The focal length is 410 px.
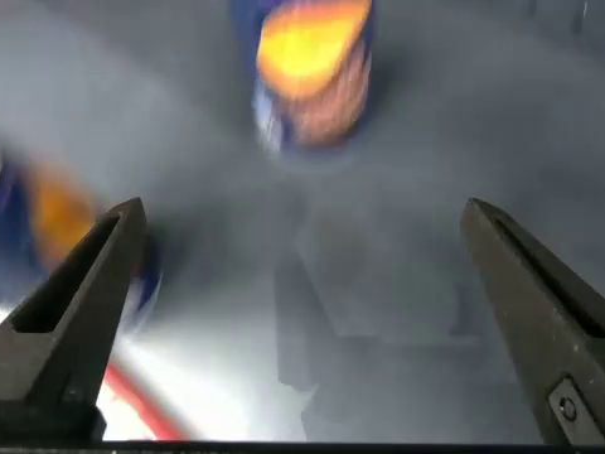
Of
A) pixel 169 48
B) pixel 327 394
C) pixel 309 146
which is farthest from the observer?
pixel 169 48

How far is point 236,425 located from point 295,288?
69mm

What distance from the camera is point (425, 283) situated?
204 mm

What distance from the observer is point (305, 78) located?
183mm

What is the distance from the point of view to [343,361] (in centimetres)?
19.2

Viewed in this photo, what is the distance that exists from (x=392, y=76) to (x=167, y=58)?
15.5 centimetres

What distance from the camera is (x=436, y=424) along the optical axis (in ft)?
0.591

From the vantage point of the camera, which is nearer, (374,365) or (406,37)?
(374,365)

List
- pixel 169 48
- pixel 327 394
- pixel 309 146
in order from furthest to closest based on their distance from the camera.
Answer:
pixel 169 48 → pixel 309 146 → pixel 327 394

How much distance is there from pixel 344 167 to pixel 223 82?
0.105 meters

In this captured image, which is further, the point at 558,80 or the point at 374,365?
the point at 558,80

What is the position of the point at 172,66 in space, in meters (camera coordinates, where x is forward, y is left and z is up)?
(0.279, 0.091, 0.112)

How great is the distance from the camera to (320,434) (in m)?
0.180

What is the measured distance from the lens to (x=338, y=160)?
0.234 m

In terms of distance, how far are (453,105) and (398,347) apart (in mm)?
139

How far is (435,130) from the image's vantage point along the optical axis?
236 millimetres

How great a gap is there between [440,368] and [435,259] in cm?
5.1

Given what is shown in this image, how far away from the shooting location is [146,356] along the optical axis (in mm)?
202

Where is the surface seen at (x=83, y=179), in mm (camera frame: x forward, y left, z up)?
(248, 137, 30)

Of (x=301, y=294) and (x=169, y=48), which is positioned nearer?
(x=301, y=294)

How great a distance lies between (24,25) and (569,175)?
0.391 meters

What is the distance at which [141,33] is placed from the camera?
0.295 m

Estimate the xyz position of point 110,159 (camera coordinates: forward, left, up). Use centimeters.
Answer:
(25.3, 12.2, 4.3)
